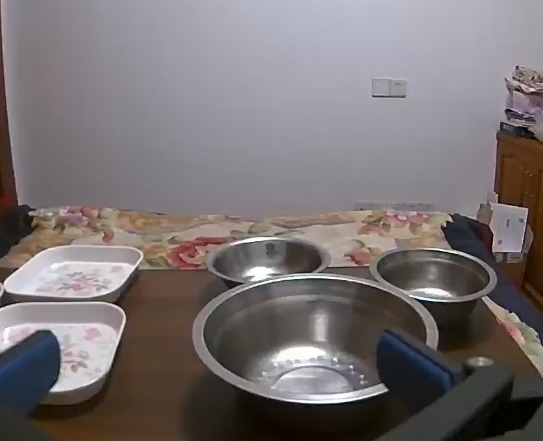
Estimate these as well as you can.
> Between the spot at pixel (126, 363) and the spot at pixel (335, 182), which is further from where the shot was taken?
the spot at pixel (335, 182)
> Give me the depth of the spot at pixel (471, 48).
2.03 metres
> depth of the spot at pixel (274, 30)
2.04 metres
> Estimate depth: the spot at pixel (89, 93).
2.13 metres
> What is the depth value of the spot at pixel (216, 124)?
2.17 metres
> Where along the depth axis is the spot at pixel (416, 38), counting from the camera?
2.03 metres
